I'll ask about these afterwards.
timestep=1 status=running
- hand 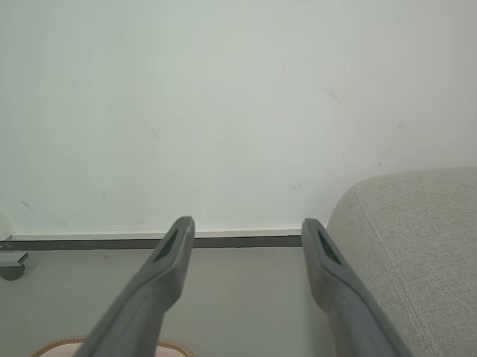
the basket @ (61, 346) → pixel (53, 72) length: 60 cm.
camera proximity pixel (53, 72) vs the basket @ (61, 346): The basket @ (61, 346).
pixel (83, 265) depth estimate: 84 cm.
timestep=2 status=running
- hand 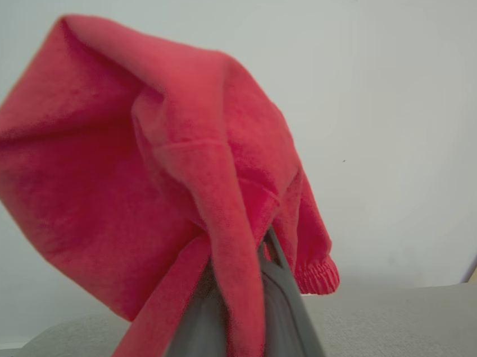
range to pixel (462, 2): 52 cm.
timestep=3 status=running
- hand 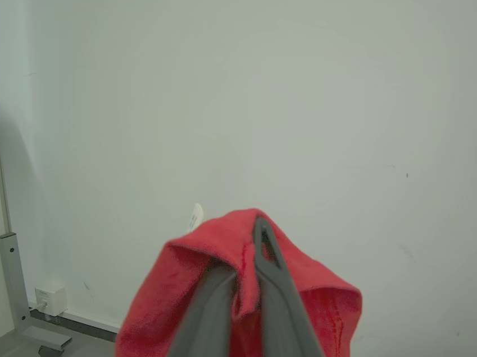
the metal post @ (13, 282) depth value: 78 cm.
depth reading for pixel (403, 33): 52 cm.
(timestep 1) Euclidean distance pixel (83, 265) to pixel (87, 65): 58 cm.
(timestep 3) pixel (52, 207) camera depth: 89 cm.
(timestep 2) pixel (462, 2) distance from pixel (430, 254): 62 cm.
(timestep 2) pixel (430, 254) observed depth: 75 cm.
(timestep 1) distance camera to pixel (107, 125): 72 cm.
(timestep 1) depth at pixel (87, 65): 66 cm.
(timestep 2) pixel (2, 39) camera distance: 37 cm.
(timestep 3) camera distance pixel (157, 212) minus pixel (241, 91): 11 cm.
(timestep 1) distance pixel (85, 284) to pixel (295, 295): 59 cm.
